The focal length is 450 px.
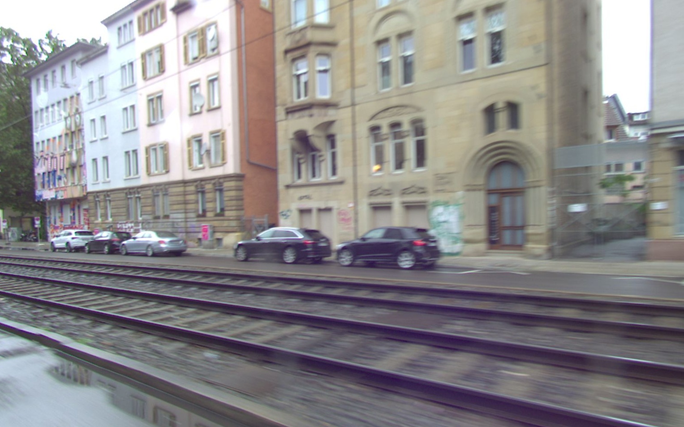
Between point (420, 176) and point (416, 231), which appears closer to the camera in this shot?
point (416, 231)

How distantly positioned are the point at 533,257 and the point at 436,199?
4.49 metres

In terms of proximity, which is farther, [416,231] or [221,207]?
[221,207]

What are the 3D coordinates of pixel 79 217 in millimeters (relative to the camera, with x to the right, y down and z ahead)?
(-25992, 367, 44285)

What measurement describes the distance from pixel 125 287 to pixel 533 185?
44.9 ft

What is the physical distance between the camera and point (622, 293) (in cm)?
683

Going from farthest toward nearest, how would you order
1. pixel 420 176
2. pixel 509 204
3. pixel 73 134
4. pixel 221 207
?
pixel 73 134
pixel 221 207
pixel 420 176
pixel 509 204

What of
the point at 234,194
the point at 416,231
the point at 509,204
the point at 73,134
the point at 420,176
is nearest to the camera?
the point at 416,231

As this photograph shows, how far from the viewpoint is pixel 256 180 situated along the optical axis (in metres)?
27.6

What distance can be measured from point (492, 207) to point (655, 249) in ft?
18.0

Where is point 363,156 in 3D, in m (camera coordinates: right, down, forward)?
(0.99, -2.54, 20.52)

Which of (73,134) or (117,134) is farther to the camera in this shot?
(73,134)

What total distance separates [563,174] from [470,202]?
353 centimetres

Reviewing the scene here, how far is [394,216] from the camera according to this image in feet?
64.1

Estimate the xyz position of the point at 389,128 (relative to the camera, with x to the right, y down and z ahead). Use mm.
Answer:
(2078, -3617, 19756)

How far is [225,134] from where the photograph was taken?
26.6 m

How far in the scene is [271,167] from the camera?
28612 mm

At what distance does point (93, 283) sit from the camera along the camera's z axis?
33.8ft

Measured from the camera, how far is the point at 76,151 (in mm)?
41742

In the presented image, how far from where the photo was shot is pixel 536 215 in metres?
16.1

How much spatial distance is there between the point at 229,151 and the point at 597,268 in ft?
66.1

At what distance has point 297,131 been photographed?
72.9 ft

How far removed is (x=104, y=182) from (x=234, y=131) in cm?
1621
